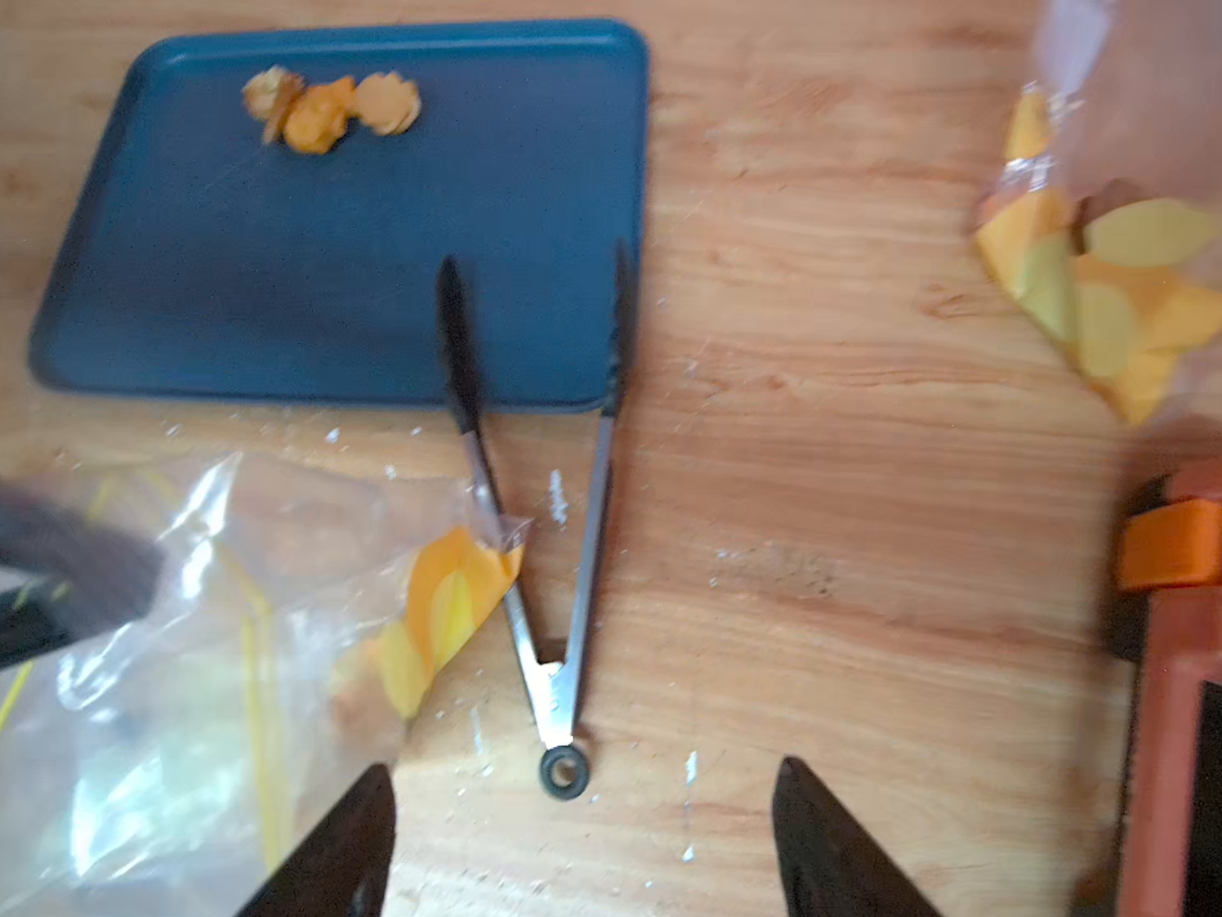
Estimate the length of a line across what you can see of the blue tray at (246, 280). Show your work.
Real size ≈ 38.8 cm
Edges: (80, 198), (643, 219)
Size in the image = sqrt((643 - 80)^2 + (219 - 198)^2) = 563 px
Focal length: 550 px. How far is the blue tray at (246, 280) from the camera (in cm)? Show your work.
Distance = focal length * real size / size in the image = 550 * 38.8 / 563 = 37.9 cm
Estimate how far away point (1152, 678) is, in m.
0.217
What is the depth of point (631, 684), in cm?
27.1
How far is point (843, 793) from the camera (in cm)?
25.0
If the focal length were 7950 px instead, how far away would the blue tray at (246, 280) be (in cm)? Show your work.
Distance = focal length * real size / size in the image = 7950 * 38.8 / 563 = 547.9 cm
